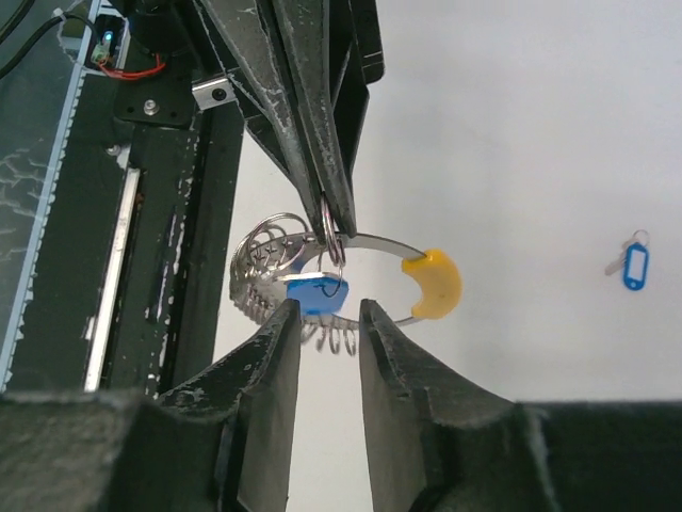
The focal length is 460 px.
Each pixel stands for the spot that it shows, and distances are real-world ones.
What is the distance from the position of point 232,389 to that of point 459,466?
1.78 inches

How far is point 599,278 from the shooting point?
1.475 feet

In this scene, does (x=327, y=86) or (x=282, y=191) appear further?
(x=282, y=191)

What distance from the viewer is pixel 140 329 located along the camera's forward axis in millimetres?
384

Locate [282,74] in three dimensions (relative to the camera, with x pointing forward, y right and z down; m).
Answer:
(0.132, -0.017, -0.052)

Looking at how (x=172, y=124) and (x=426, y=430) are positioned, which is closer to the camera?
(x=426, y=430)

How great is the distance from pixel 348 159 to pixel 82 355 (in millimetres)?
322

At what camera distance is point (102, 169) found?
1.355 feet

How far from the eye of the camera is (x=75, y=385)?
1.196 ft

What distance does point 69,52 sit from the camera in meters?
0.439

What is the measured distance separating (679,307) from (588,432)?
1.727 ft

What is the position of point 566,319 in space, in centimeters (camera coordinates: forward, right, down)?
(43.5, 21.3, 6.0)

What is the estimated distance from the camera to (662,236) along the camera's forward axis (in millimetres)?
470

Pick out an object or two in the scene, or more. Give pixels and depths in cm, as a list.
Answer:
- bench (572, 128): 49.1 cm

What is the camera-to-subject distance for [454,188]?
0.456 meters

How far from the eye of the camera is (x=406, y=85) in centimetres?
48.0

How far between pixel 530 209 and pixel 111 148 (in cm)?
40.7

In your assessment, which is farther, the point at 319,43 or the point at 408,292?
the point at 408,292
